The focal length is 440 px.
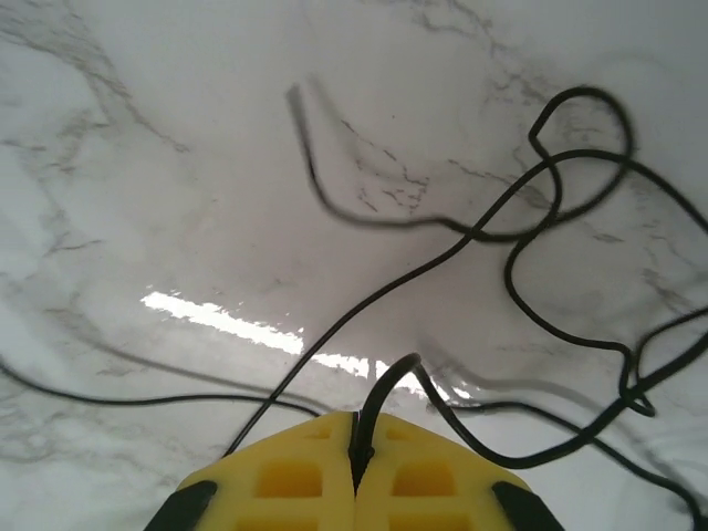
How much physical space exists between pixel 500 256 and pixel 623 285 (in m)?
0.032

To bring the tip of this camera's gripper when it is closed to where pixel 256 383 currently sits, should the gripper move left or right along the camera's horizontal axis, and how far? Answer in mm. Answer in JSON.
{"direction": "left", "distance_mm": 29}

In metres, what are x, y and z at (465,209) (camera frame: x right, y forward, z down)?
(0.028, 0.110, -0.015)

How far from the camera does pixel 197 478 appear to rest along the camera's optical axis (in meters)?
0.065

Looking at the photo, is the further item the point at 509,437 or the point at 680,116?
the point at 509,437

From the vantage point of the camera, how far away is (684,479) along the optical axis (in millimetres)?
122

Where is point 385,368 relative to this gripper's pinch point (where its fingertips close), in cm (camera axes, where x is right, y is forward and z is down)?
(0.8, 3.0, -0.7)

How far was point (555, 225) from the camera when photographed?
4.27 inches

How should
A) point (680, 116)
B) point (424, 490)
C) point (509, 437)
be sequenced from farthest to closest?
point (509, 437)
point (680, 116)
point (424, 490)

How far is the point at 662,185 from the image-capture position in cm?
10.4

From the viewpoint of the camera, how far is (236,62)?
0.106 meters

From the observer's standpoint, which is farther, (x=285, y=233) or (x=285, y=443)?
(x=285, y=233)

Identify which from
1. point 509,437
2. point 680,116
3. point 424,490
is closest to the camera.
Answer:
point 424,490

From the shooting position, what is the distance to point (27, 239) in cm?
12.4

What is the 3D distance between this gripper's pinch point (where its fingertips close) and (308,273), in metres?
0.044

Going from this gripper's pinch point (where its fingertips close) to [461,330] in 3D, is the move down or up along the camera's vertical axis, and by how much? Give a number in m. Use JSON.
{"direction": "up", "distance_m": 0.019}

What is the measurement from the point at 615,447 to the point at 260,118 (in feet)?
0.432

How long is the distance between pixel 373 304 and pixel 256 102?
6.0 centimetres

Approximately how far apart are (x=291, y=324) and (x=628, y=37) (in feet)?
0.351

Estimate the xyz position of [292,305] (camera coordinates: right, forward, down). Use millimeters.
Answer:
(-17, 121, 10)

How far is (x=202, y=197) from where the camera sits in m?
0.116

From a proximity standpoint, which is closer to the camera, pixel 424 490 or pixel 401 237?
pixel 424 490

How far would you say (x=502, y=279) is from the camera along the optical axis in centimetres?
11.3

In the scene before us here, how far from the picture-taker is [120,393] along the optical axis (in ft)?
0.440

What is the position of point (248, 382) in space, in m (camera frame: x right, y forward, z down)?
(-0.031, 0.129, 0.033)

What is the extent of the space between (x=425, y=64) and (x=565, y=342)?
3.13 inches

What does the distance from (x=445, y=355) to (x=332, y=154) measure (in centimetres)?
6.2
